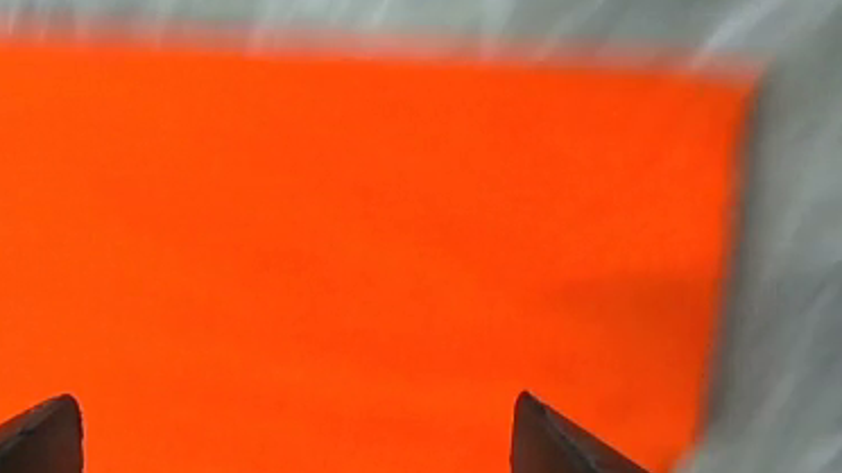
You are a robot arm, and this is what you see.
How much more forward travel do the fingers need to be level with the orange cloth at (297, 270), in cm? about 11.6 centimetres
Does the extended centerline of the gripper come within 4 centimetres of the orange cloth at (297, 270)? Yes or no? no
